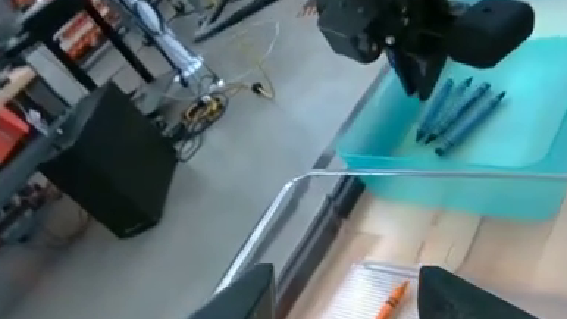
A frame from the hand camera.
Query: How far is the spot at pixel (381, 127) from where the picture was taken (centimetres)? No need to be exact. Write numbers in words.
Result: Forty-eight centimetres.
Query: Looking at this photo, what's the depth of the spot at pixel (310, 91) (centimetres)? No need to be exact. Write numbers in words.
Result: Two hundred fifty-four centimetres.
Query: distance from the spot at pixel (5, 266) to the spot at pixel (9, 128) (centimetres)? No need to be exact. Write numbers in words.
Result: Ninety-four centimetres.
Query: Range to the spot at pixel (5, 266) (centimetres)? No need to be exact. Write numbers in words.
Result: Three hundred six centimetres.
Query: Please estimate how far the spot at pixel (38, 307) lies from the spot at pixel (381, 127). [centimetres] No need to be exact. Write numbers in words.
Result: Two hundred fifty-four centimetres.
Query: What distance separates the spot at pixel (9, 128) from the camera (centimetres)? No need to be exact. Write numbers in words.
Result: Two hundred seventy-seven centimetres.
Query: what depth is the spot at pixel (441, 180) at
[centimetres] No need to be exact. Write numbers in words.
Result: Thirty-seven centimetres.
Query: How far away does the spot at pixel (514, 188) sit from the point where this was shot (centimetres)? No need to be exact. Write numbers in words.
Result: Thirty-three centimetres.
